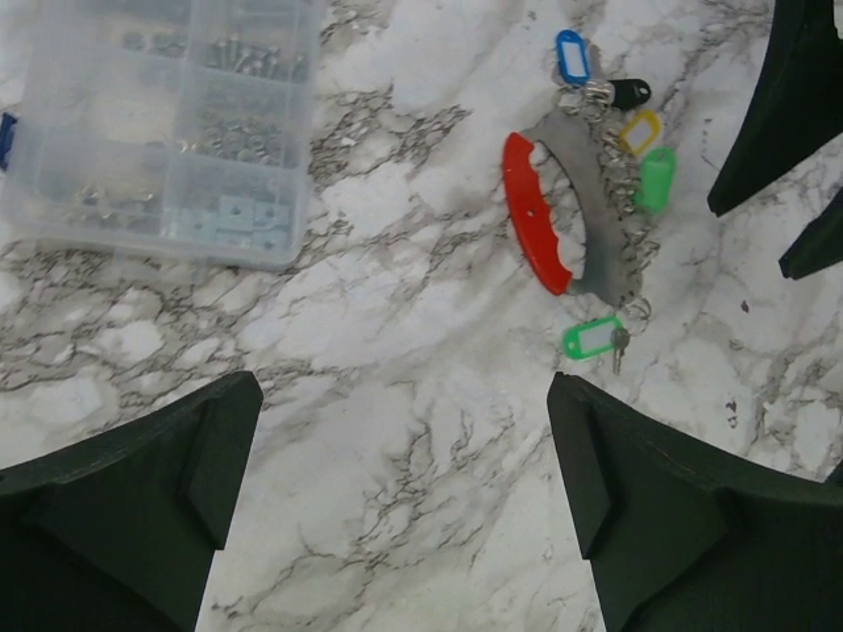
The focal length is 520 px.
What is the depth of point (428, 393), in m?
0.316
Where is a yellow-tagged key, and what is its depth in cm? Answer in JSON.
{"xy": [642, 131], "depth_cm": 39.9}
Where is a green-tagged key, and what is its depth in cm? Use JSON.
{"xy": [660, 163], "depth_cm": 37.4}
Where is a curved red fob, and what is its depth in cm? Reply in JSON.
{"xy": [528, 207], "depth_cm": 35.6}
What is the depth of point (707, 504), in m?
0.070
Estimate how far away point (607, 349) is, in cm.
35.5
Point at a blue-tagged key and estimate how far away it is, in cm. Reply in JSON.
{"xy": [572, 49], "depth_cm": 39.3}
